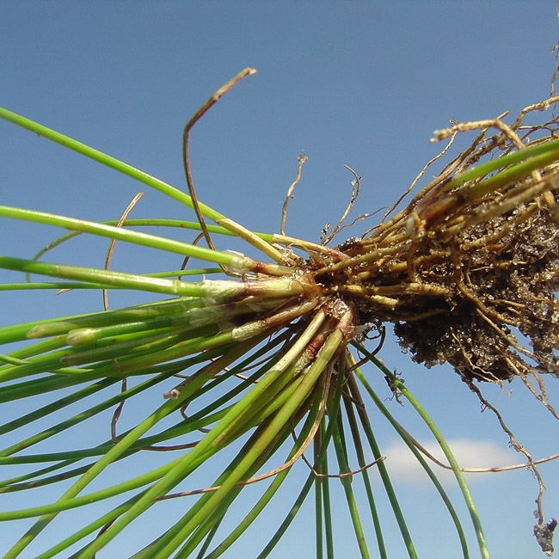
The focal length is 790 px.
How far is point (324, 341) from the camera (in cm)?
9.1
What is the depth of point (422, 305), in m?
0.096
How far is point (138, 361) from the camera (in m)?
0.085
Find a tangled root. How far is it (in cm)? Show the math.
Position in the image: (469, 260)
Opposite edges: (418, 360), (555, 97)
Span in pixels = sqrt((555 - 418)^2 + (360 - 97)^2) = 297 px
Physical span: about 3.5 cm
Depth = focal length * physical span / span in pixels = 790 * 3.5 / 297 = 9.3 cm
